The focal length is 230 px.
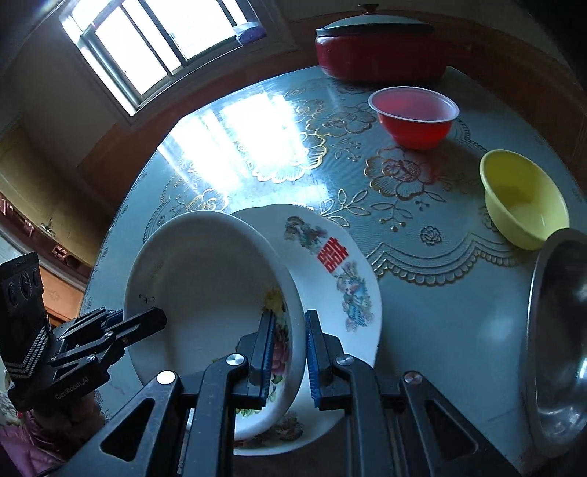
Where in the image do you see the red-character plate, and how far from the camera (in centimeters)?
(341,271), 14.9 centimeters

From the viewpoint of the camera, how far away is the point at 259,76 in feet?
3.341

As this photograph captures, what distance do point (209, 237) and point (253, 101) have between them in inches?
21.06

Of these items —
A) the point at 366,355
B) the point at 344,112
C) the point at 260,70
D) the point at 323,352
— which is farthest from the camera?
the point at 260,70

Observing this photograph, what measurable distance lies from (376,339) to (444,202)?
164 mm

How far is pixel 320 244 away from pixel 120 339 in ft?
0.541

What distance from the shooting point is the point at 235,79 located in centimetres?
103.0

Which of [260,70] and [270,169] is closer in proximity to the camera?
[270,169]

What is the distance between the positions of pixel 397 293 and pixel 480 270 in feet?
0.272

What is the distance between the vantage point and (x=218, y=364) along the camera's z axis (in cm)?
7.4

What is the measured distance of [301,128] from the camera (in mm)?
333

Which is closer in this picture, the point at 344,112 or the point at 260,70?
the point at 344,112

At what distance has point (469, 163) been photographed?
0.631 feet

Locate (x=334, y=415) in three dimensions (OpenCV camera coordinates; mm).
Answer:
(26, 90, 102)

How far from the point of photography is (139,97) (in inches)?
44.86

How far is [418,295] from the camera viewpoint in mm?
157

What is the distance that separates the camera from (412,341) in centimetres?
14.2

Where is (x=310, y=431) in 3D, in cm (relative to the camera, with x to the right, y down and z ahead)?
(1.3, 10.1, 10.1)
